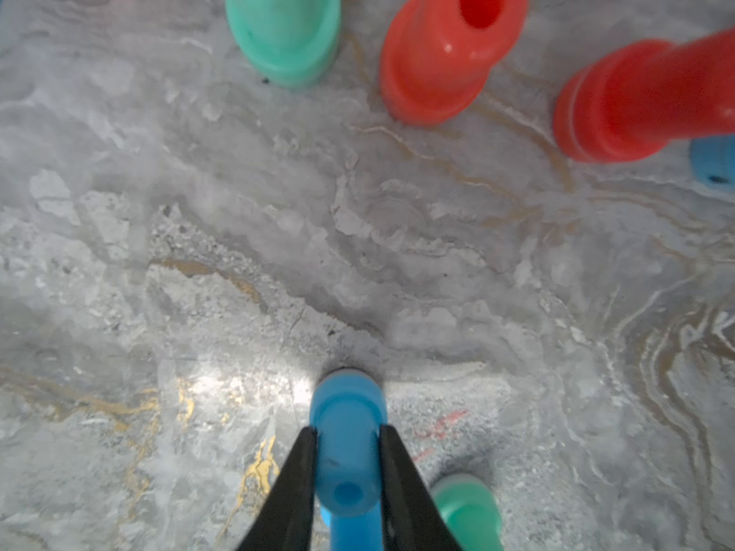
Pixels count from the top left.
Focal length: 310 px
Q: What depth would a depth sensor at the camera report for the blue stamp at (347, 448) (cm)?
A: 8.3 centimetres.
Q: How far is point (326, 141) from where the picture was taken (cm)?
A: 9.0 centimetres.
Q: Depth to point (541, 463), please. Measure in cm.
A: 12.8 centimetres.
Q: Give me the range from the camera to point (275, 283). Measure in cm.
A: 10.1 centimetres.
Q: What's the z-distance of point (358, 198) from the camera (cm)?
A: 9.5 centimetres.
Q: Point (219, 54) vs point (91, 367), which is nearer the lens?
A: Point (219, 54).
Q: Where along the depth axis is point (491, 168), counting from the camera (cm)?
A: 9.6 centimetres.
